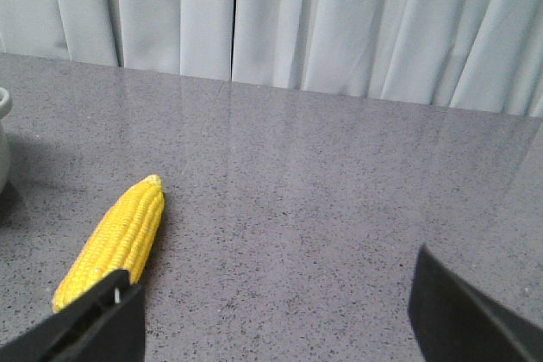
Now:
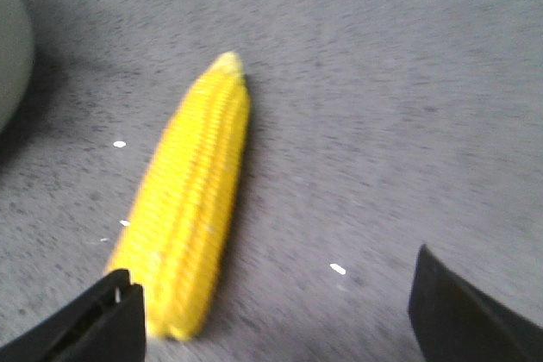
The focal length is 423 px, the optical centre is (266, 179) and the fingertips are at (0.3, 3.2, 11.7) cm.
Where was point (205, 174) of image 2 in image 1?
[132, 232]
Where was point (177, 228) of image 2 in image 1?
[111, 258]
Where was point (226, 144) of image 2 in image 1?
[147, 220]
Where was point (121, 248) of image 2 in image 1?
[66, 281]
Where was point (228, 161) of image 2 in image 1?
[148, 230]
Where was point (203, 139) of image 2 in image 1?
[132, 214]
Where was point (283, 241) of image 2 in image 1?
[182, 286]
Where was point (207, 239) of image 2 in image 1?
[130, 268]
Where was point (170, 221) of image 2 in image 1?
[106, 254]
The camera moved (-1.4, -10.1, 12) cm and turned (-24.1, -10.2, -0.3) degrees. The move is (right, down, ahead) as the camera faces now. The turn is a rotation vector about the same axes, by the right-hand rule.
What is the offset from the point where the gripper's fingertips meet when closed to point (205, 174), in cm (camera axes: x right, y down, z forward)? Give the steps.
Same point in image 1: (132, 232)
Lens distortion: small
Corrected for the turn = (132, 232) rotated by (24.1, 10.2, 0.3) degrees = (209, 51)
Parallax in y = 51 − 174 = -123 px
Pixels from centre = 51 − 179 = -128 px
Depth = (focal length × move down − pixels from centre × move ahead) / parallax = (423 × (-10.1) − (-128) × 12) / (-123) = (-4272.3 − (-1536)) / (-123) = -2736.3 / (-123) = 22.2 cm
Right of the camera = (x − centre x) × depth / focal length = (205 − 266) × 22.2 / 423 = -3.2 cm
Down from the camera = (y − centre y) × depth / focal length = (174 − 179) × 22.2 / 423 = -0.3 cm
Offset = (right, down, depth) − fingertips = (-3.2, -0.3, 22.2) − (0.3, 3.2, 11.7) = (-3.5, -3.5, 10.5) cm
Between the fingers? no
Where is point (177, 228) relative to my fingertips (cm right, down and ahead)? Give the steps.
Same point in image 1: (111, 258)
Lens distortion: small
Corrected for the turn = (111, 258) rotated by (24.1, 10.2, 0.3) degrees = (192, 77)
Parallax in y = 77 − 228 = -151 px
Pixels from centre = 77 − 179 = -102 px
Depth = (focal length × move down − pixels from centre × move ahead) / parallax = (423 × (-10.1) − (-102) × 12) / (-151) = (-4272.3 − (-1224)) / (-151) = -3048.3 / (-151) = 20.2 cm
Right of the camera = (x − centre x) × depth / focal length = (177 − 266) × 20.2 / 423 = -4.3 cm
Down from the camera = (y − centre y) × depth / focal length = (228 − 179) × 20.2 / 423 = 2.3 cm
Offset = (right, down, depth) − fingertips = (-4.3, 2.3, 20.2) − (0.3, 3.2, 11.7) = (-4.6, -0.9, 8.5) cm
Between the fingers? no
